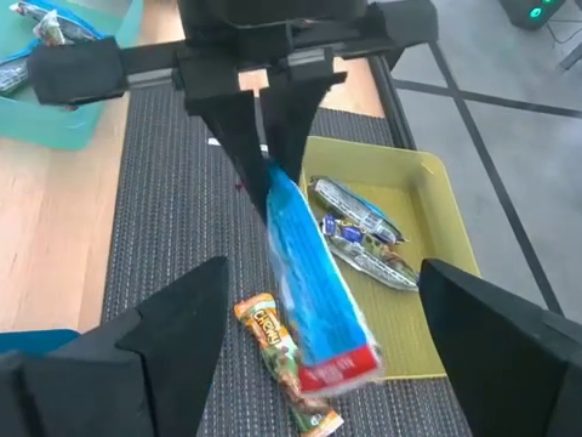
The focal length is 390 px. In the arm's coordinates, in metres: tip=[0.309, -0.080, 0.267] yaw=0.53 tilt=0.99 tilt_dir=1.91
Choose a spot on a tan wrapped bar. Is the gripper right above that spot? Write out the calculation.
Tan wrapped bar: at (286, 359)
Spot straight below the gripper: (205, 417)
Gap right in the picture ≈ 0.064 m
Gap up in the picture ≈ 0.045 m
Picture right, in the arm's axes = (cos(yaw), sin(yaw)) = (cos(0.53), sin(0.53)) = (0.863, 0.506)
Picture up, in the arm's axes = (-sin(yaw), cos(yaw)) = (-0.506, 0.863)
Move = gap right × picture right + gap up × picture up = 0.064 × (0.863, 0.506) + 0.045 × (-0.506, 0.863) = (0.032, 0.071) m
Target = tip + move = (0.309, -0.080) + (0.032, 0.071) = (0.341, -0.009) m
Length of the move = √(0.032² + 0.071²) = 0.078 m
Lined up (within 0.02 m)? 0.078 ≥ 0.02, so no
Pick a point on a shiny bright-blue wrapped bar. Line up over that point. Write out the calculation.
Shiny bright-blue wrapped bar: at (313, 298)
Spot straight below the gripper: (205, 417)
Gap right in the picture ≈ 0.013 m
Gap up in the picture ≈ 0.014 m
Picture right, in the arm's axes = (cos(yaw), sin(yaw)) = (cos(0.53), sin(0.53)) = (0.863, 0.506)
Picture up, in the arm's axes = (-sin(yaw), cos(yaw)) = (-0.506, 0.863)
Move = gap right × picture right + gap up × picture up = 0.013 × (0.863, 0.506) + 0.014 × (-0.506, 0.863) = (0.004, 0.019) m
Target = tip + move = (0.309, -0.080) + (0.004, 0.019) = (0.313, -0.061) m
Length of the move = √(0.004² + 0.019²) = 0.019 m
Lined up to begin with (within 0.02 m)? 0.019 < 0.02, so yes
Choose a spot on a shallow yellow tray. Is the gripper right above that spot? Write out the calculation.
Shallow yellow tray: at (424, 200)
Spot straight below the gripper: (205, 417)
Gap right in the picture ≈ 0.237 m
Gap up in the picture ≈ 0.248 m
Picture right, in the arm's axes = (cos(yaw), sin(yaw)) = (cos(0.53), sin(0.53)) = (0.863, 0.506)
Picture up, in the arm's axes = (-sin(yaw), cos(yaw)) = (-0.506, 0.863)
Move = gap right × picture right + gap up × picture up = 0.237 × (0.863, 0.506) + 0.248 × (-0.506, 0.863) = (0.079, 0.334) m
Target = tip + move = (0.309, -0.080) + (0.079, 0.334) = (0.388, 0.254) m
Length of the move = √(0.079² + 0.334²) = 0.343 m
Lined up (within 0.02 m)? 0.343 ≥ 0.02, so no
